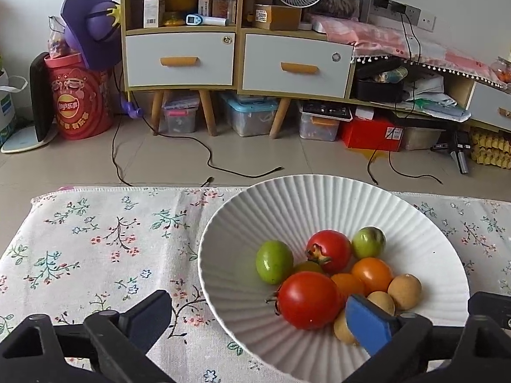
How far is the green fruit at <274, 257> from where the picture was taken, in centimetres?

22.4 cm.

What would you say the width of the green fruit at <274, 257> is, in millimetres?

26 mm.

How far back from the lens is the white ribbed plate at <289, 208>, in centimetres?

28.6 cm.

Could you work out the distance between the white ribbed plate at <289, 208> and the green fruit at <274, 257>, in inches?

2.9 in.

